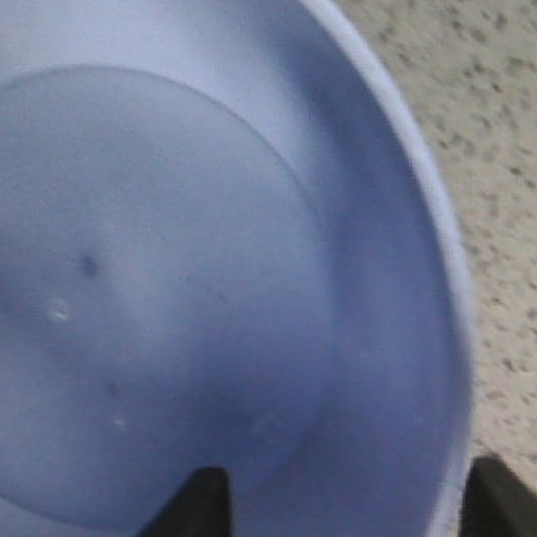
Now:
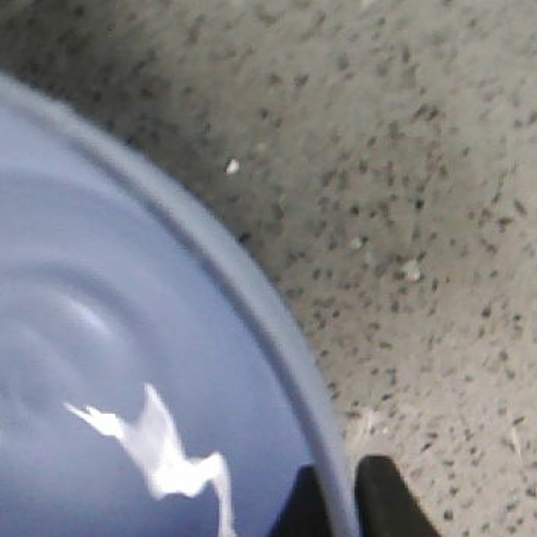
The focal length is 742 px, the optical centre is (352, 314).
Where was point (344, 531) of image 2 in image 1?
on the gripper
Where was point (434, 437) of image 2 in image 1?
hidden
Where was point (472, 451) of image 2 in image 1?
hidden
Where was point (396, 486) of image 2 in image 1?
on the gripper
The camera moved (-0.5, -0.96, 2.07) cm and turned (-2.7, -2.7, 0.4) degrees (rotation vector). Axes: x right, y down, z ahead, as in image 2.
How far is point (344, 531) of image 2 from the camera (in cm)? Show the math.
Match in image 1: it moves with the camera, so can't triangulate
Estimated depth ≈ 9.2 cm
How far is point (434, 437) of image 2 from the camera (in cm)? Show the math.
Match in image 1: hidden, so can't triangulate
Estimated depth ≈ 16.4 cm
